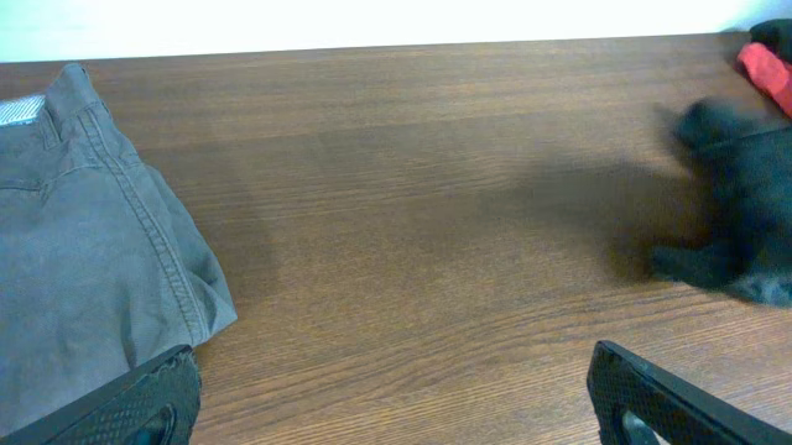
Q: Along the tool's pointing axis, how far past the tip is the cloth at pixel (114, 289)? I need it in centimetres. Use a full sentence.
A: In the pointing direction, the distance still to close between the jaws and the cloth at pixel (114, 289) is 11.8 cm.
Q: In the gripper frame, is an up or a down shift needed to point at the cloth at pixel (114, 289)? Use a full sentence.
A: To aim directly at the cloth at pixel (114, 289), the end effector must shift, in its own frame, down.
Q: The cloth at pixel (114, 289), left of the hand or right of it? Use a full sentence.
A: To line up with the cloth at pixel (114, 289), the gripper must shift left.
